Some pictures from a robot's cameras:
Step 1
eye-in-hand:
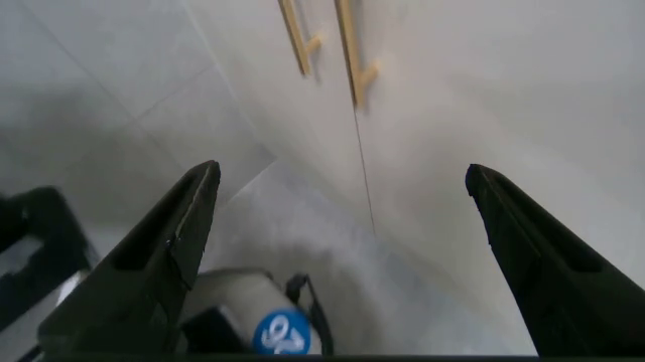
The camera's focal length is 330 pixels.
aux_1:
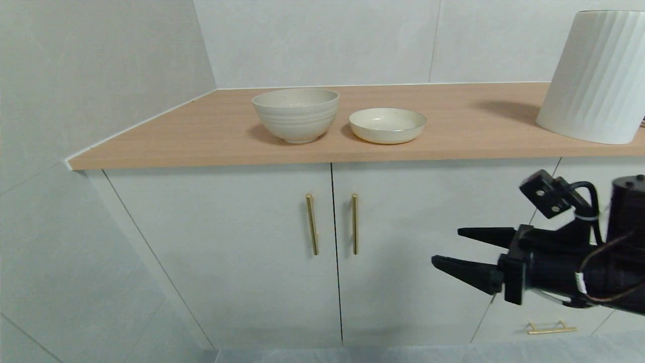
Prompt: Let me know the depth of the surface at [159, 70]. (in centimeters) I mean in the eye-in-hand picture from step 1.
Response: 63.5

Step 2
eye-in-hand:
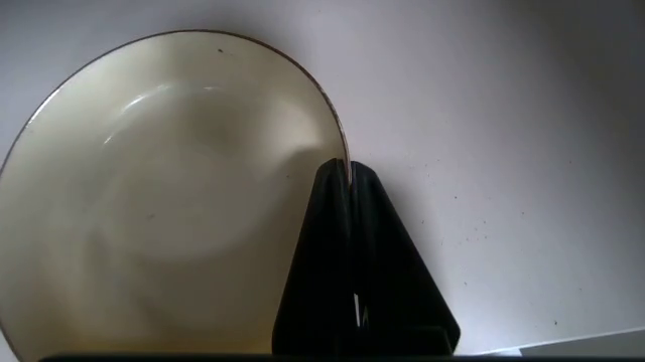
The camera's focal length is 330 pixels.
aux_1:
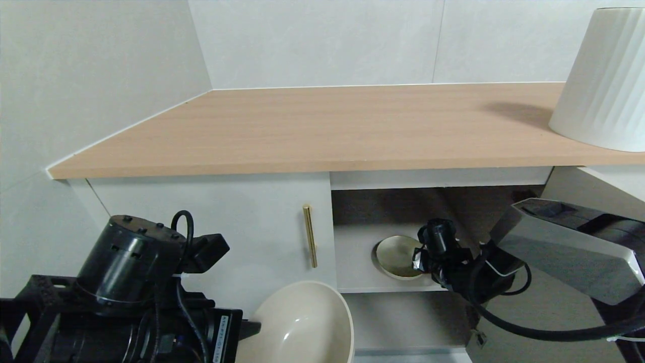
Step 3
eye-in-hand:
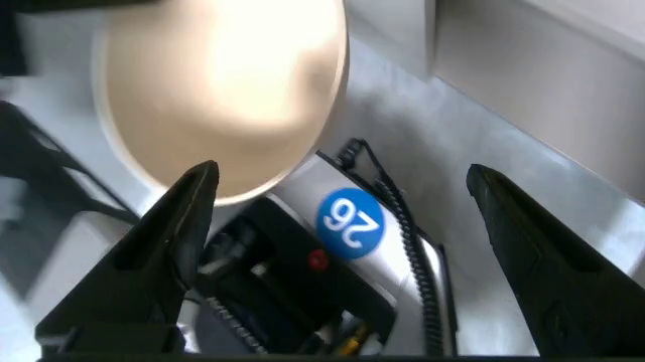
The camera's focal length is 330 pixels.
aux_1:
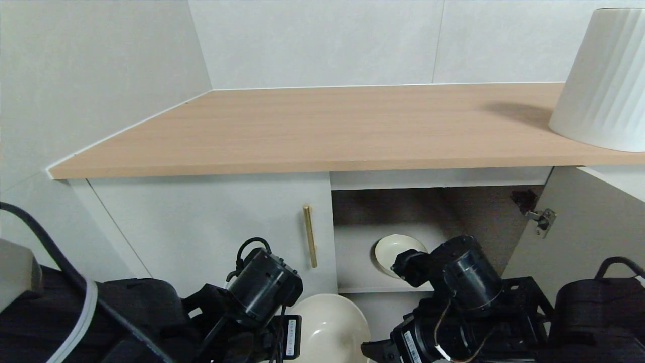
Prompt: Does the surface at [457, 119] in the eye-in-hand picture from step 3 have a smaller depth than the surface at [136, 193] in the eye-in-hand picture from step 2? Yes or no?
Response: no

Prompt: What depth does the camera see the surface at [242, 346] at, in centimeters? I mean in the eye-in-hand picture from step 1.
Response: 56.3

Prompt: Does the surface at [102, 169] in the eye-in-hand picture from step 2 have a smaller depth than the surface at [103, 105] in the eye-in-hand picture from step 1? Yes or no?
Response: yes

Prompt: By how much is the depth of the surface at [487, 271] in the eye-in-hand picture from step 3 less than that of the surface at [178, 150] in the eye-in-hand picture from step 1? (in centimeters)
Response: 16.6

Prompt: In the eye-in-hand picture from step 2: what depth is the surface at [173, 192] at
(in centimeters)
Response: 17.2

